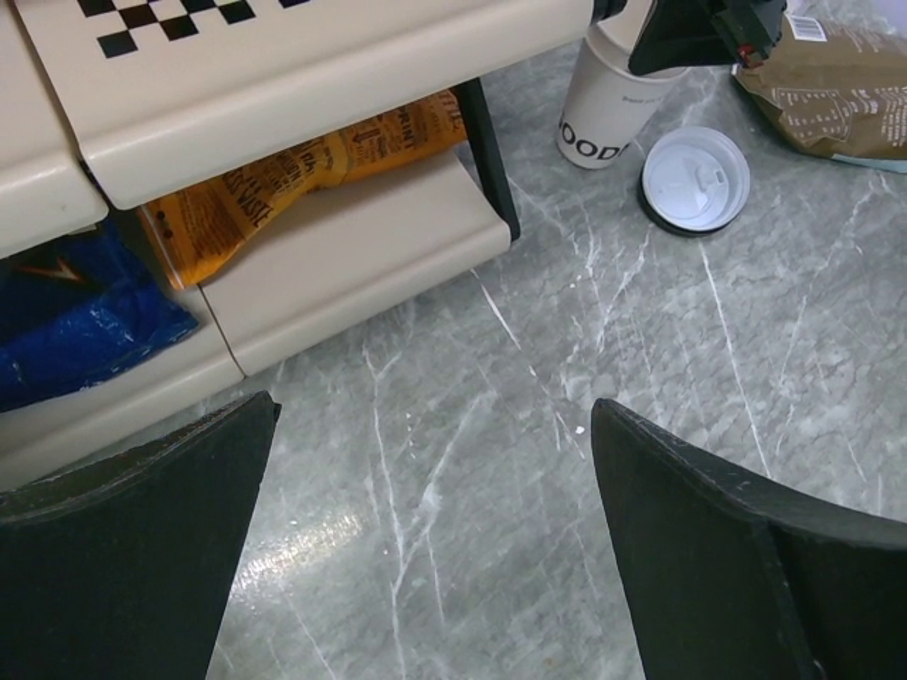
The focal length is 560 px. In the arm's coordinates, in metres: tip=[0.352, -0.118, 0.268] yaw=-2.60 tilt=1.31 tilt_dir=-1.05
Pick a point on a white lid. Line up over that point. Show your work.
White lid: pixel (697, 170)
Going straight down, the gripper lands at: (409, 523)
Error right in the picture ≈ 0.240 m
Error up in the picture ≈ 0.300 m
Picture right, in the arm's axes = (cos(yaw), sin(yaw)) = (cos(-2.60), sin(-2.60)) = (-0.857, -0.516)
Picture up, in the arm's axes = (-sin(yaw), cos(yaw)) = (0.516, -0.857)
Move = error right × picture right + error up × picture up = 0.240 × (-0.857, -0.516) + 0.300 × (0.516, -0.857) = (-0.051, -0.381) m
Target = tip + move = (0.352, -0.118) + (-0.051, -0.381) = (0.301, -0.499) m
Length of the move = √((-0.051)² + (-0.381)²) = 0.384 m
Lined up before moving (within 0.02 m)? 0.384 ≥ 0.02, so no
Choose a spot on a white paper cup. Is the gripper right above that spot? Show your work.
White paper cup: pixel (612, 102)
Going straight down, the gripper lands at: (409, 523)
Error right in the picture ≈ 0.137 m
Error up in the picture ≈ 0.296 m
Picture right, in the arm's axes = (cos(yaw), sin(yaw)) = (cos(-2.60), sin(-2.60)) = (-0.857, -0.516)
Picture up, in the arm's axes = (-sin(yaw), cos(yaw)) = (0.516, -0.857)
Move = error right × picture right + error up × picture up = 0.137 × (-0.857, -0.516) + 0.296 × (0.516, -0.857) = (0.035, -0.324) m
Target = tip + move = (0.352, -0.118) + (0.035, -0.324) = (0.387, -0.442) m
Length of the move = √(0.035² + (-0.324)²) = 0.326 m
Lined up (within 0.02 m)? 0.326 ≥ 0.02, so no
